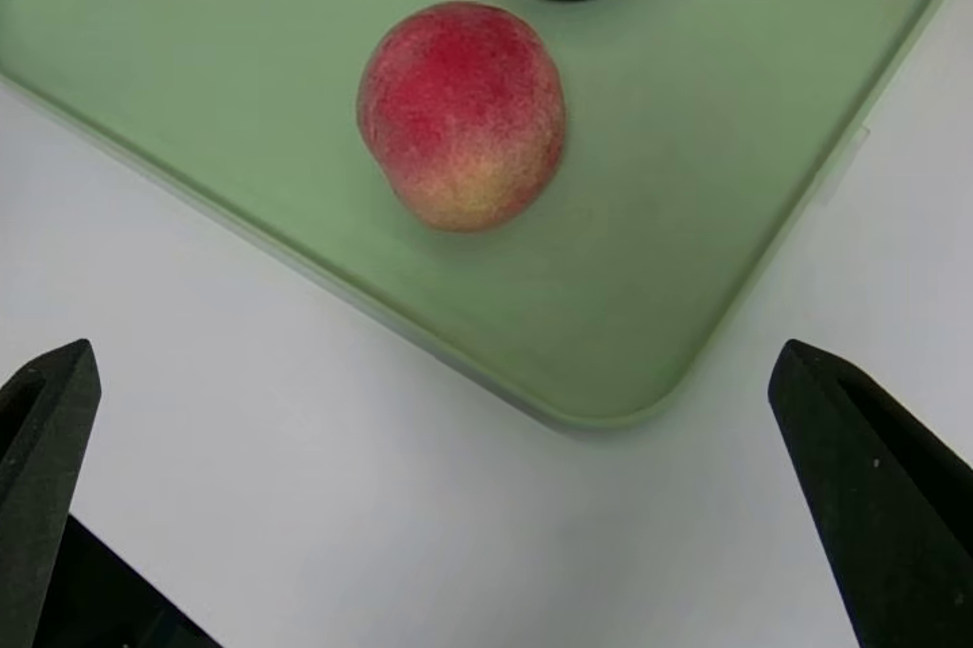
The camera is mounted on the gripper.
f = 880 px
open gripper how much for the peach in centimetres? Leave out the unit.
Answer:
6.7
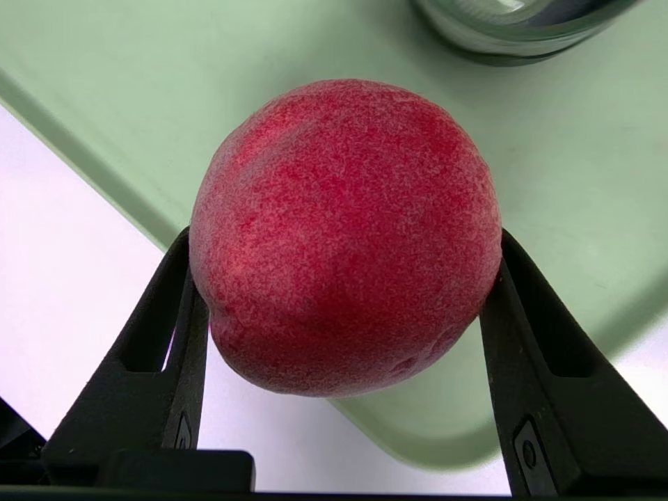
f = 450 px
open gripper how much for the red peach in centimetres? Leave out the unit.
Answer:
6.5
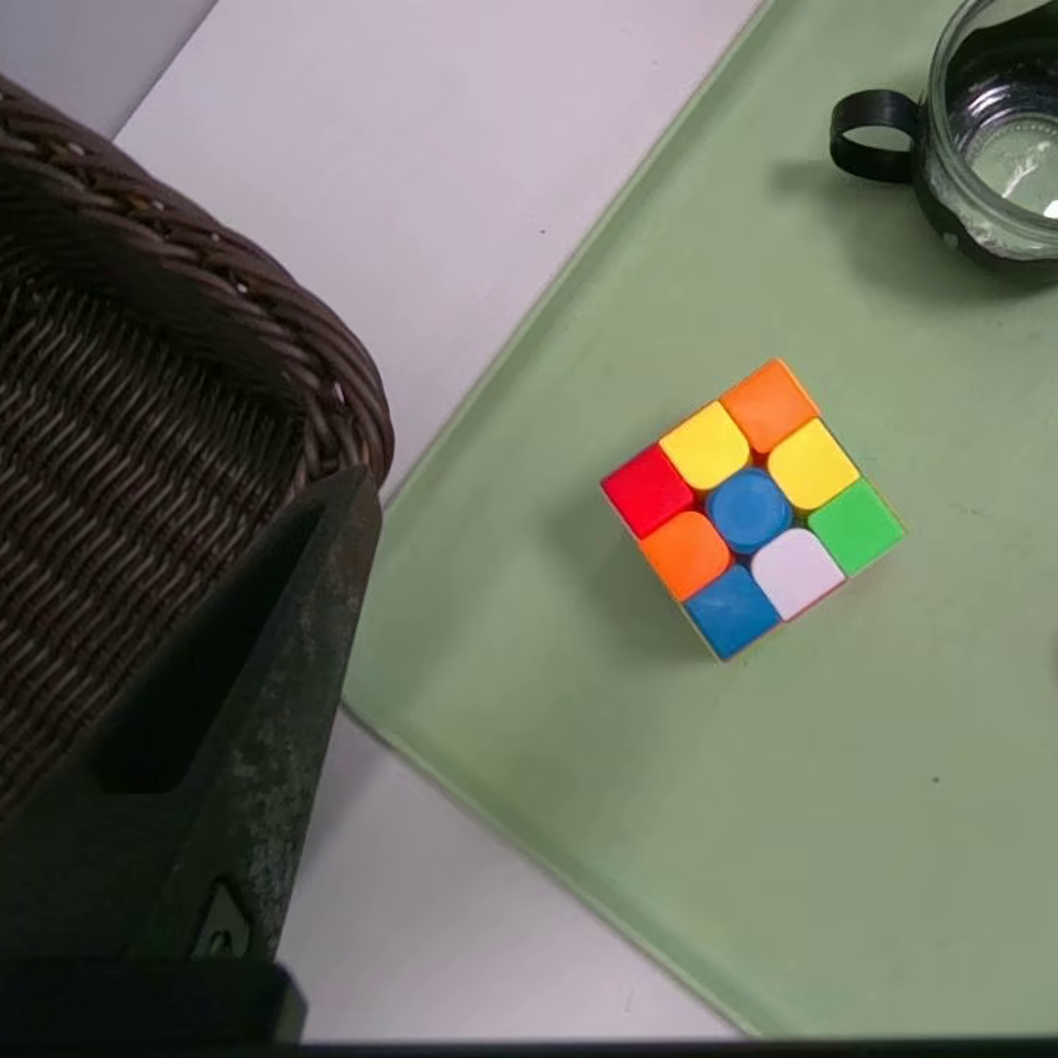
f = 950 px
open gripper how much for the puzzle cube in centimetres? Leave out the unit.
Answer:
5.5
